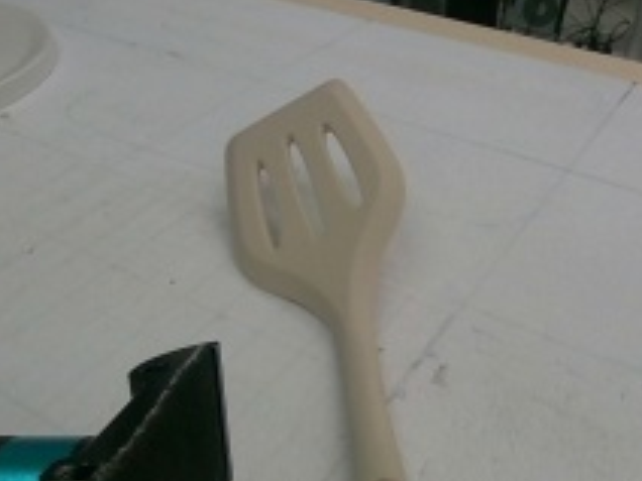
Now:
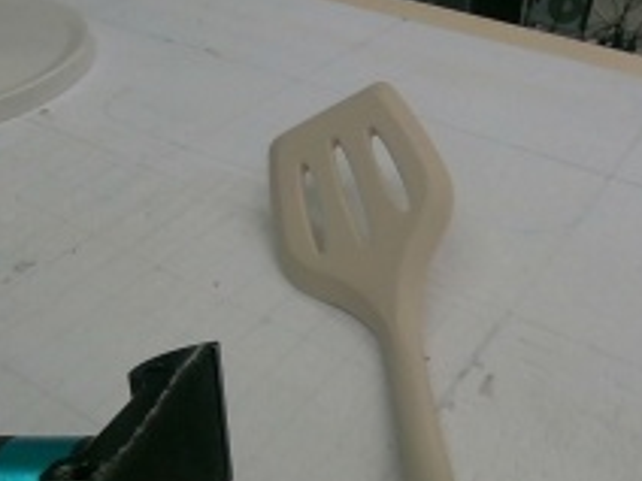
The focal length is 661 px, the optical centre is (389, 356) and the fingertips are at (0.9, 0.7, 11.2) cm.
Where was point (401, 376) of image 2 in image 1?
[353, 368]
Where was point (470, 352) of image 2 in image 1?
[424, 343]
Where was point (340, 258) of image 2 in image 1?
[295, 253]
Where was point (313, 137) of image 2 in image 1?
[269, 135]
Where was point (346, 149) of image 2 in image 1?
[301, 147]
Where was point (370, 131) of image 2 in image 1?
[324, 128]
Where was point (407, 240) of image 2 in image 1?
[360, 235]
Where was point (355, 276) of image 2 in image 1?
[310, 271]
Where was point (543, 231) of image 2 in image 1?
[499, 224]
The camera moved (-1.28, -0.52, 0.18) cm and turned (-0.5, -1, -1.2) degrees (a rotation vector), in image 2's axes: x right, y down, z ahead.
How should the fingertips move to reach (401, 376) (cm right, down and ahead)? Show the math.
Same point in image 1: (353, 368)
Lens distortion: small
Corrected for the turn = (353, 368) rotated by (0.5, 1, 1.2) degrees = (364, 362)
Parallax in x = 364 − 401 = -37 px
Pixels from centre = 364 − 389 = -25 px
Depth = (focal length × move right − pixels from centre × move ahead) ÷ parallax = (661 × (-1.28) − (-25) × 0.18) ÷ (-37) = (-846.08 − (-4.5)) ÷ (-37) = -841.58 ÷ (-37) = 22.7 cm
Right of the camera = (x − centre x) × depth ÷ focal length = (401 − 389) × 22.7 ÷ 661 = 0.4 cm
Down from the camera = (y − centre y) × depth ÷ focal length = (376 − 356) × 22.7 ÷ 661 = 0.7 cm
Offset = (right, down, depth) − fingertips = (0.4, 0.7, 22.7) − (0.9, 0.7, 11.2) = (-0.5, 0.0, 11.5) cm
Between the fingers? no
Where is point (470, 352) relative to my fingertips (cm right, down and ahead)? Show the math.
Same point in image 1: (424, 343)
Lens distortion: small
Corrected for the turn = (424, 343) rotated by (0.5, 1, 1.2) degrees = (436, 338)
Parallax in x = 436 − 470 = -34 px
Pixels from centre = 436 − 389 = 47 px
Depth = (focal length × move right − pixels from centre × move ahead) ÷ parallax = (661 × (-1.28) − 47 × 0.18) ÷ (-34) = (-846.08 − 8.46) ÷ (-34) = -854.54 ÷ (-34) = 25.1 cm
Right of the camera = (x − centre x) × depth ÷ focal length = (470 − 389) × 25.1 ÷ 661 = 3.1 cm
Down from the camera = (y − centre y) × depth ÷ focal length = (352 − 356) × 25.1 ÷ 661 = -0.2 cm
Offset = (right, down, depth) − fingertips = (3.1, -0.2, 25.1) − (0.9, 0.7, 11.2) = (2.2, -0.9, 13.9) cm
Between the fingers? no
